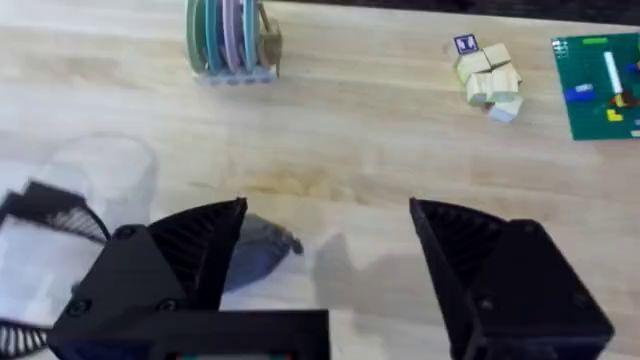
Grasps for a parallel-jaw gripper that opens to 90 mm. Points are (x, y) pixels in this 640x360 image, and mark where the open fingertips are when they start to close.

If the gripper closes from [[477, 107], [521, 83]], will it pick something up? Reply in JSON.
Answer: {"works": true}

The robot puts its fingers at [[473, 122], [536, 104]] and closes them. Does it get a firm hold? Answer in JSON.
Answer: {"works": false, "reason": "slips"}

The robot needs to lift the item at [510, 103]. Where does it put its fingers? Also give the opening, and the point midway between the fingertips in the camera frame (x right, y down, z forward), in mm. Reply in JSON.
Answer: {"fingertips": [[461, 92], [524, 77]], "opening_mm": 87, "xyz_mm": [225, -120, 488]}

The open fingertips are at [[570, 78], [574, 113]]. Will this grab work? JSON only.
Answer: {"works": true}

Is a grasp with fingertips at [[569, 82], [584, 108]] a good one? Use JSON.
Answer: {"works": true}

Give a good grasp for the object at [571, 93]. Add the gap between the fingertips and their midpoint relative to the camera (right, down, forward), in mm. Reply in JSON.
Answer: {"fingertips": [[578, 84], [580, 108]], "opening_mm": 37, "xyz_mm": [351, -108, 502]}

